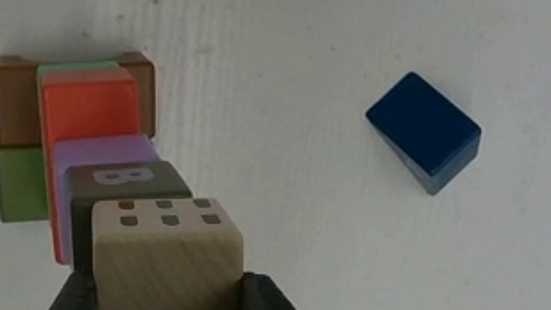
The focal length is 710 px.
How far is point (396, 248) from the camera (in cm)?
34.3
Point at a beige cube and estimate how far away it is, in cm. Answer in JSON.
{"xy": [167, 303], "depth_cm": 14.4}
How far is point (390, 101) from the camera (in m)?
0.315
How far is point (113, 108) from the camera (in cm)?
22.0
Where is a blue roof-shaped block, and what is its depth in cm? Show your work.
Position in the image: (424, 131)
Opposite edges: (398, 155), (453, 104)
Apparent size = √((453 - 398)² + (155 - 104)²) = 75 px
Actual size ≈ 3.2 cm
Distance = focal length · actual size / apparent size = 710 · 3.2 / 75 = 30.3 cm
